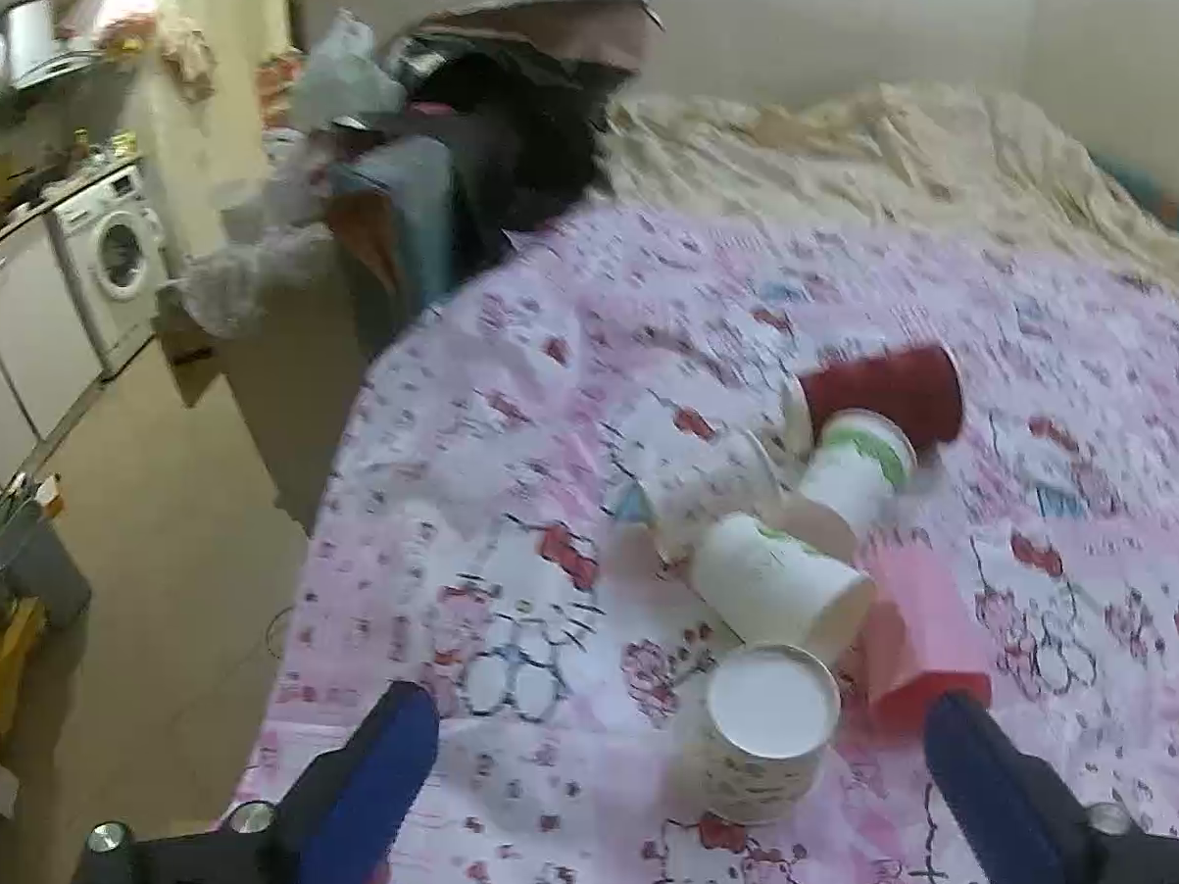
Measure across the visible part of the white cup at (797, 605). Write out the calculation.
True span ≈ 9.3 cm
Opposite edges: (696, 553), (855, 635)
Apparent span = √((855 − 696)² + (635 − 553)²) = 179 px
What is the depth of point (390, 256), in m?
0.436
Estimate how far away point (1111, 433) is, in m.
0.481
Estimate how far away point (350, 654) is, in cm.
31.3
